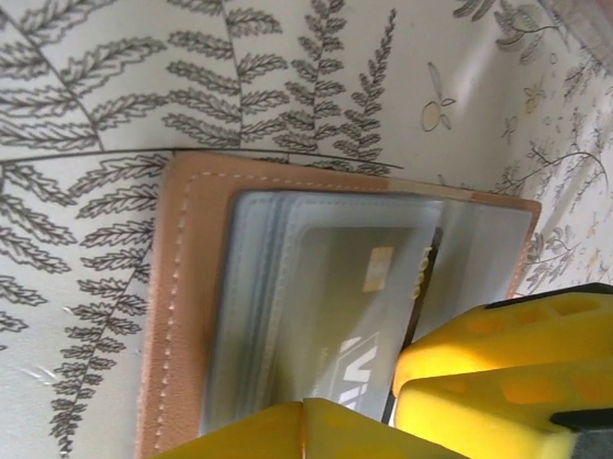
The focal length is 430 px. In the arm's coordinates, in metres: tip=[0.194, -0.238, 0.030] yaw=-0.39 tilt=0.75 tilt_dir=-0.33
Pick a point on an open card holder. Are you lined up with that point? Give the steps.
Open card holder: pixel (166, 317)
Going straight down, the gripper lands at: (281, 403)
Gap right in the image ≈ -0.021 m
Gap up in the image ≈ 0.030 m
Image right, in the arm's axes = (cos(yaw), sin(yaw)) = (cos(-0.39), sin(-0.39)) = (0.925, -0.380)
Image up, in the arm's axes = (-sin(yaw), cos(yaw)) = (0.380, 0.925)
Move = gap right · image right + gap up · image up = -0.021 · (0.925, -0.380) + 0.030 · (0.380, 0.925) = (-0.008, 0.036) m
New position = tip + move = (0.194, -0.238) + (-0.008, 0.036) = (0.186, -0.202) m
Length of the move = √((-0.008)² + 0.036²) = 0.037 m
Lined up (within 0.02 m)? 0.037 ≥ 0.02, so no
